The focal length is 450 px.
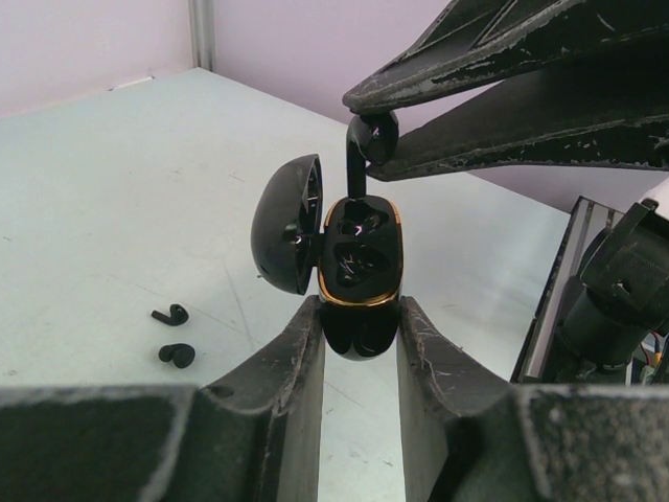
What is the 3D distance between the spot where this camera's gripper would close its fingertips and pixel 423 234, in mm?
396

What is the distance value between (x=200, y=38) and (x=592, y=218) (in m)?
0.743

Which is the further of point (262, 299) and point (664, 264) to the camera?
point (262, 299)

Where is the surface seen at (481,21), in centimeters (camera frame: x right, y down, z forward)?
(4.2, -6.5, 12.4)

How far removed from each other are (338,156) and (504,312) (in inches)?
13.27

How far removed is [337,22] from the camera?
0.709m

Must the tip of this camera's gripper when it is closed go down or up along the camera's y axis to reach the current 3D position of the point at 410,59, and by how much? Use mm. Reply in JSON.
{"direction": "up", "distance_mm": 72}

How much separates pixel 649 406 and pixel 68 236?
519 millimetres

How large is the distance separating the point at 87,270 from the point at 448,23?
1.338 feet

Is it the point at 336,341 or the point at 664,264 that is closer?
the point at 336,341

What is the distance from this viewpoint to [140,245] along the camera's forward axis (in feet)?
1.530

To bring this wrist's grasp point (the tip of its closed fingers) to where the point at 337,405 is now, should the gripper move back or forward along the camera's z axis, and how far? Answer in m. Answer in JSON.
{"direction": "forward", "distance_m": 0.199}

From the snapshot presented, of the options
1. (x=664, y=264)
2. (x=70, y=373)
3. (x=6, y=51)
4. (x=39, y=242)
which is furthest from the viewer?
(x=6, y=51)

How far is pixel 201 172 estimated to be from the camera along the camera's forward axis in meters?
0.583

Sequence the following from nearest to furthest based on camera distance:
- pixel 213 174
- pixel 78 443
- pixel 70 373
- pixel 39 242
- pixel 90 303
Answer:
pixel 78 443 → pixel 70 373 → pixel 90 303 → pixel 39 242 → pixel 213 174

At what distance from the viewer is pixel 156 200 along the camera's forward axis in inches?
20.77

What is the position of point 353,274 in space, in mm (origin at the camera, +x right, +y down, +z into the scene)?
(5, 6, 118)

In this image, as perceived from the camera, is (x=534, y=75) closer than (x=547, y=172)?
Yes

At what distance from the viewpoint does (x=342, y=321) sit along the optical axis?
4.60 inches

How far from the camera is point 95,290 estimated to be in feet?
1.361

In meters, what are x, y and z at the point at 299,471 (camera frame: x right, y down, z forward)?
(-0.006, 0.037, 0.076)

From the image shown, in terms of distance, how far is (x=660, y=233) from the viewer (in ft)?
1.026

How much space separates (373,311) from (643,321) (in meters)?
0.306

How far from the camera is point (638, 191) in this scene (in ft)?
1.968

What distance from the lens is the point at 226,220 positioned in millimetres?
512

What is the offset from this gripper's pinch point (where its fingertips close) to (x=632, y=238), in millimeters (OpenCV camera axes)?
(214, -27, 169)

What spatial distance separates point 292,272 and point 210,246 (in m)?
0.384
